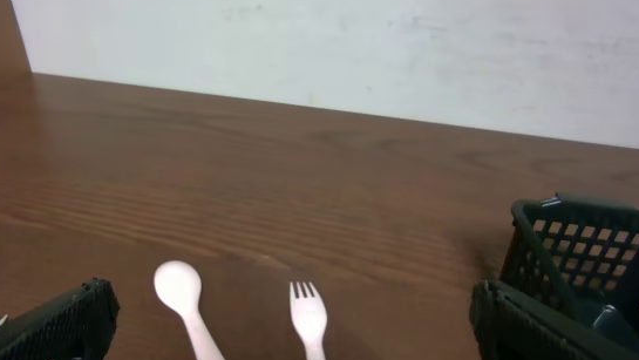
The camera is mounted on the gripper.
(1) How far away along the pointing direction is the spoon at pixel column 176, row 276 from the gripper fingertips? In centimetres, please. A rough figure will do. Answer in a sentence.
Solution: In the pointing direction, the distance still to close between the jaws and the spoon at pixel column 176, row 276 is 16 cm.
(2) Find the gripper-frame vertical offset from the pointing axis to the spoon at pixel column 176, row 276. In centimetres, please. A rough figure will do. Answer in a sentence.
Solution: The gripper's vertical error to the spoon at pixel column 176, row 276, expressed in its own frame, is 14 cm down.
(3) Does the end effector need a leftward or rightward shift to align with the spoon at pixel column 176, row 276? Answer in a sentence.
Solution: To grasp the spoon at pixel column 176, row 276, the jaws have to slide left.
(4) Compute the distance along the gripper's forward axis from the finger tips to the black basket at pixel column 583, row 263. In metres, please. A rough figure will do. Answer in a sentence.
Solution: The gripper's remaining advance to be level with the black basket at pixel column 583, row 263 is 0.16 m.
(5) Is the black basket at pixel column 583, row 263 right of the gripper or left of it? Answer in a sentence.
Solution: The lateral correction needed for the black basket at pixel column 583, row 263 is to the right.
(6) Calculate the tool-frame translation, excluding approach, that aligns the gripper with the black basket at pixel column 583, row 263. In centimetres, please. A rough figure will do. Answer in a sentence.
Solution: The sideways and vertical offset from the gripper's axis to the black basket at pixel column 583, row 263 is 23 cm to the right and 12 cm down.
